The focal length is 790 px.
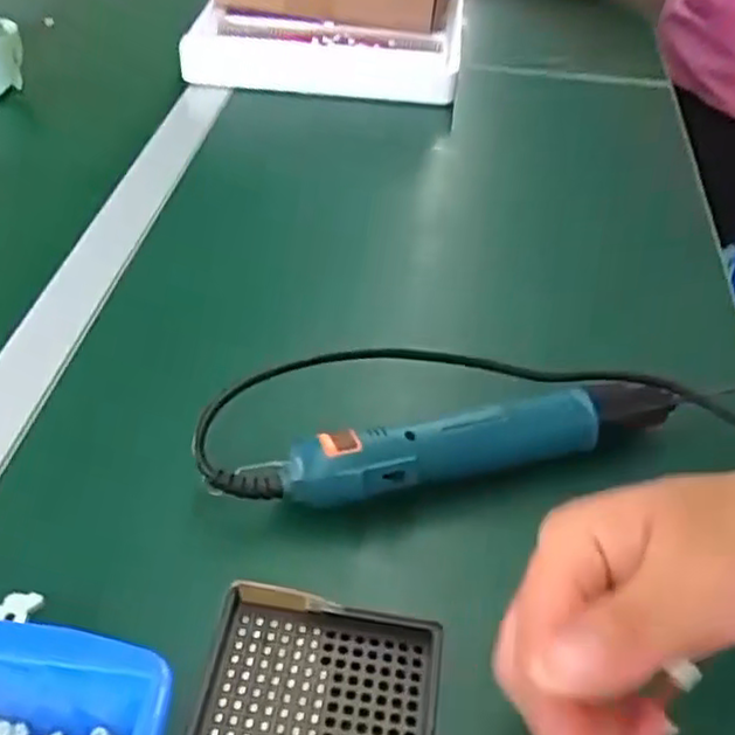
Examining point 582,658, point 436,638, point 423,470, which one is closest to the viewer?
point 582,658

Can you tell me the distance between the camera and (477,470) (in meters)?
0.40

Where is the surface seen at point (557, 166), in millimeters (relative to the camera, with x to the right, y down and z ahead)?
(179, -189, 771)

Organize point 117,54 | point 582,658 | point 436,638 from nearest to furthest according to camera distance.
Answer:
1. point 582,658
2. point 436,638
3. point 117,54

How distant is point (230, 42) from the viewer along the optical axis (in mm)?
728

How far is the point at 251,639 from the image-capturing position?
1.053 ft

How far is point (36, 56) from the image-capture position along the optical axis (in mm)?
747

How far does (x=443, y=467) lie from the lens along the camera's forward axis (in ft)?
1.26

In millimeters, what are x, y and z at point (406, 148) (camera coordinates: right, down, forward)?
(34, -197, 733)

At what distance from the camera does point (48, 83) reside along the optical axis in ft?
2.49

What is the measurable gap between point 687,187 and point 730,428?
1.523 ft

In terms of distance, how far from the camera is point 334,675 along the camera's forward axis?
312 mm

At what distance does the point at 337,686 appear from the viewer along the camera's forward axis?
1.012 feet

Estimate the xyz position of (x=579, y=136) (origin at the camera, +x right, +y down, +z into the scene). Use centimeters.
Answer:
(19.3, -21.1, 75.1)

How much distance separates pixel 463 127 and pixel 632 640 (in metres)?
0.59

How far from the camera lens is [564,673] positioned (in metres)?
0.20

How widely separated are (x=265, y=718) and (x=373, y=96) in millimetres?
573

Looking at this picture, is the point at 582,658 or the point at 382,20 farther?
the point at 382,20

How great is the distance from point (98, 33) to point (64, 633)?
1.31 meters

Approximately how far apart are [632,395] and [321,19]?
0.50 m

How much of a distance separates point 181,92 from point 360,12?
18.1 centimetres

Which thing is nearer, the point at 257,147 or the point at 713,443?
the point at 713,443

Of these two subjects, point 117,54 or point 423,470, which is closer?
point 423,470
